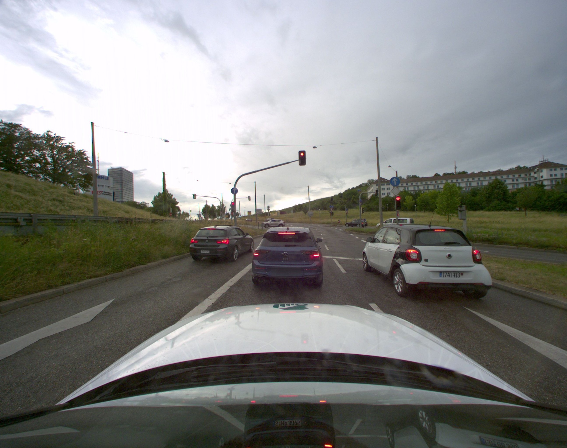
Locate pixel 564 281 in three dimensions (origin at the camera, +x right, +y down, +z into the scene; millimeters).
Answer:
(6802, 1415, 5209)

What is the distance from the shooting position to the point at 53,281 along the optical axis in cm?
471

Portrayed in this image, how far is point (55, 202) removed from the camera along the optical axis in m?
23.4

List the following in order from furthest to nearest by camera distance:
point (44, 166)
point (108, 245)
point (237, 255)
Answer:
1. point (44, 166)
2. point (237, 255)
3. point (108, 245)

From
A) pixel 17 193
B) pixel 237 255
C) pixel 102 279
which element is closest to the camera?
pixel 102 279

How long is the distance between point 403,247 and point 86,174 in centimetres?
5223

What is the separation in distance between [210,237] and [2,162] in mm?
48356

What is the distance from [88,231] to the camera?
710 centimetres

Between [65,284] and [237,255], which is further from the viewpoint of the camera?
[237,255]

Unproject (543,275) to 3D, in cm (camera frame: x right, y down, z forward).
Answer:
(701, 141, 581)

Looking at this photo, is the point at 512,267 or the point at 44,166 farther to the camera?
the point at 44,166

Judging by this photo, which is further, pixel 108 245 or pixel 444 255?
pixel 108 245

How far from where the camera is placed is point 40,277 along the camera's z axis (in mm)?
4559

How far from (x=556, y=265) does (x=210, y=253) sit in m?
12.4

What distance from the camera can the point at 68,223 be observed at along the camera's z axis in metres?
7.60

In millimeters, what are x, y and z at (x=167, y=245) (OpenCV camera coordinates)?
(-5103, 952, 9026)

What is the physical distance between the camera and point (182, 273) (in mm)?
6486

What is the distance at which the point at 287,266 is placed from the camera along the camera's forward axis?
4747 mm

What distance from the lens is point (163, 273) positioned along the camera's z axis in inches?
259

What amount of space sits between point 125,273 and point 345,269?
6.79m

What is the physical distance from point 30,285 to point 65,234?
3.41m

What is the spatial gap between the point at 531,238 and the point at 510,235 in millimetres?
1371

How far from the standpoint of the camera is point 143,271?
6717 mm
